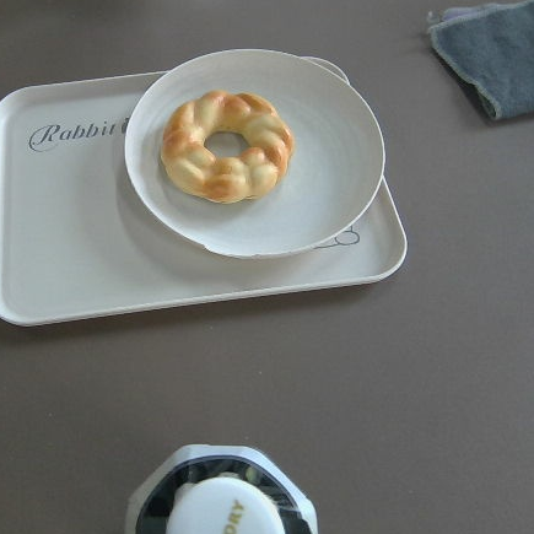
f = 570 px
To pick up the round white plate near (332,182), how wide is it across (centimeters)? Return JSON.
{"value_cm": 20}
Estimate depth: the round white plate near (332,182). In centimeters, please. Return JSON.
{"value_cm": 45}
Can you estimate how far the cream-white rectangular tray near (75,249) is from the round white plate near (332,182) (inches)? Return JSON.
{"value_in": 8}
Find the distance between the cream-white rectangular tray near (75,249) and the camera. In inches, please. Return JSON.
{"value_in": 17}
